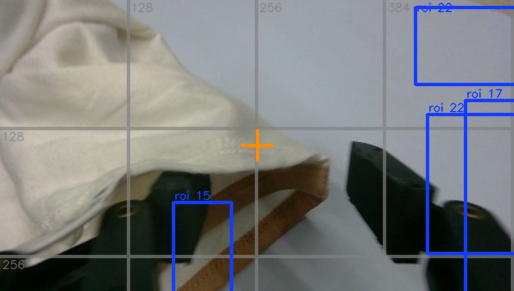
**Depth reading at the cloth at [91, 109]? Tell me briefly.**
The cloth at [91, 109] has a depth from the camera of 13.0 centimetres.

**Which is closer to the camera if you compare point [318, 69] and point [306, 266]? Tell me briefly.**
The nearer to the camera, of point [318, 69] and point [306, 266], is point [306, 266].

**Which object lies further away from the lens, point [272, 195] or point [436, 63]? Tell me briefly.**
Between point [272, 195] and point [436, 63], the one lying at greater depth is point [436, 63].

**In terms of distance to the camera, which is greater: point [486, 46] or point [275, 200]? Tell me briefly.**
Depth comparison of point [486, 46] and point [275, 200]: the farther is point [486, 46].

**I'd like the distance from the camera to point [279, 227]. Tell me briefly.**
The camera is separated from point [279, 227] by 10.1 centimetres.

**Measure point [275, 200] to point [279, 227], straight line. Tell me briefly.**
From point [275, 200] to point [279, 227] it is 1.1 centimetres.

